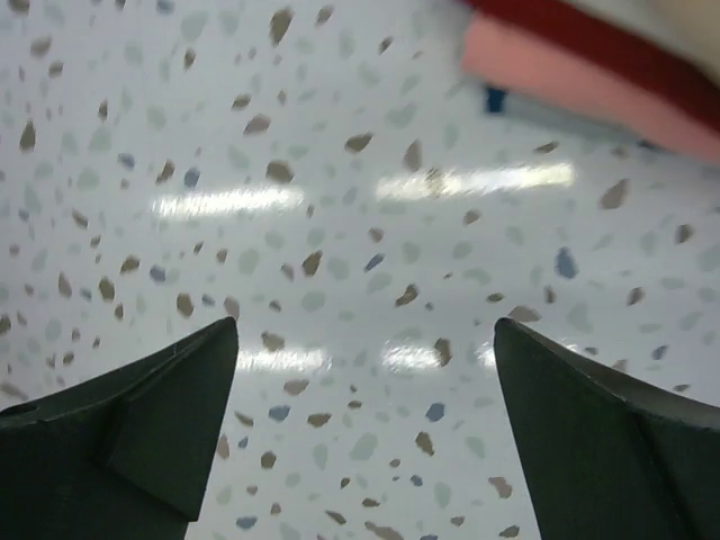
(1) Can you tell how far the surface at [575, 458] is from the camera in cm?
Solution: 9.2cm
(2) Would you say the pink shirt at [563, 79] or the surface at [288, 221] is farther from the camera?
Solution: the surface at [288, 221]
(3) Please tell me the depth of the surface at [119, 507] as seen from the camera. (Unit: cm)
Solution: 7.9cm
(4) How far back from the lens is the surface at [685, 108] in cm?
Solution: 22.0cm
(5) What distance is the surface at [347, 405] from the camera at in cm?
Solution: 33.5cm
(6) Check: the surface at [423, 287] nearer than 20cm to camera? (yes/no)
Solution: no
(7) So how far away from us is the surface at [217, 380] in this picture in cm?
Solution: 13.0cm
